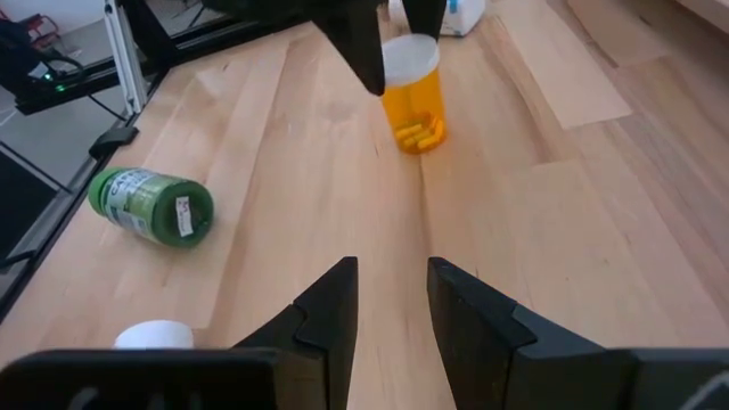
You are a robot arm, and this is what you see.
Current distance from fingertips to the upright amber bottle @ (411, 96)?
14.7cm

